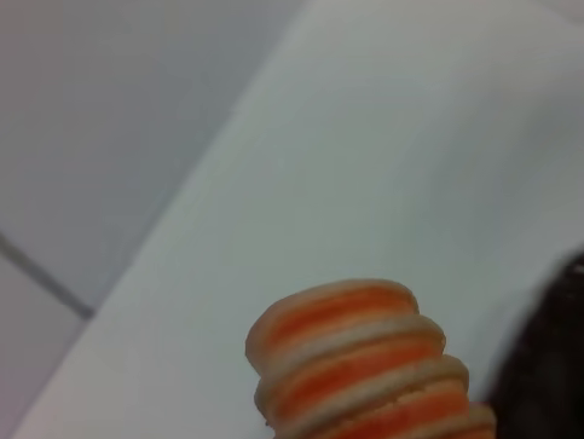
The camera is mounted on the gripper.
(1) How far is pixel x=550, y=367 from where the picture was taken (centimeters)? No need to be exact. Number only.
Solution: 41
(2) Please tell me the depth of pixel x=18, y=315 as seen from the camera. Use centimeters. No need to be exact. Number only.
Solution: 46
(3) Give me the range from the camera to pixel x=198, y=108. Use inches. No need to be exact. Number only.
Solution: 21
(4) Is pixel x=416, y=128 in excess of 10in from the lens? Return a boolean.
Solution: true
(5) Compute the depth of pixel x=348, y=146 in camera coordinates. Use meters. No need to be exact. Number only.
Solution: 0.53
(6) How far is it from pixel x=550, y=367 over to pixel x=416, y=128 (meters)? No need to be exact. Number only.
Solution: 0.19
